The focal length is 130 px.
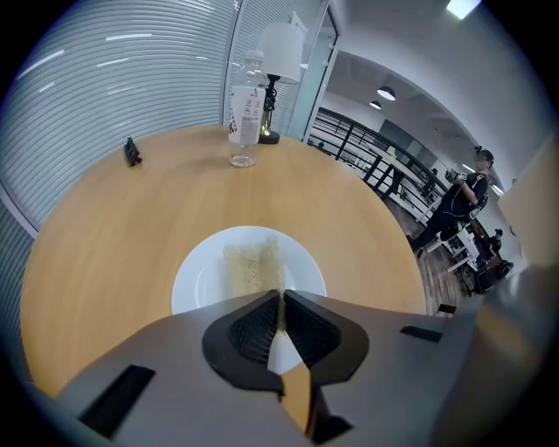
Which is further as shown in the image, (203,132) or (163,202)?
(203,132)

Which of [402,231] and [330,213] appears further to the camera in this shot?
[402,231]

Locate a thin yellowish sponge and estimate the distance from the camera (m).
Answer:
(251, 264), 0.131 m

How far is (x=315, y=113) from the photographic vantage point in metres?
2.052

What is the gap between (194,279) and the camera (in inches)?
4.57

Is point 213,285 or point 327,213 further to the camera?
point 327,213

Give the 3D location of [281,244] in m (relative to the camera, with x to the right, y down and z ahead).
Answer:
(0.003, 0.026, 0.163)

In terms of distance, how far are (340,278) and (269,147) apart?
0.418 meters

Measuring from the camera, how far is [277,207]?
0.219 m

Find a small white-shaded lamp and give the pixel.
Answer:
(281, 62)

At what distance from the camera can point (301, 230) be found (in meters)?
0.198

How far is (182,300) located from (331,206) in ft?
0.910

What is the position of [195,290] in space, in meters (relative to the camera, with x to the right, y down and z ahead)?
(-0.084, 0.066, 0.110)

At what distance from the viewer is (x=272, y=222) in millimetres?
196

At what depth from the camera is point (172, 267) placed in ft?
0.396

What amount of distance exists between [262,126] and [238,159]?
255 mm

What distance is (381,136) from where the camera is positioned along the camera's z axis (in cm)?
200.0

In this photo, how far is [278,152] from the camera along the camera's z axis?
0.385 m

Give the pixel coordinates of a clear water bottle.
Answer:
(245, 110)

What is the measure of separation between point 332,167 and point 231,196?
361mm
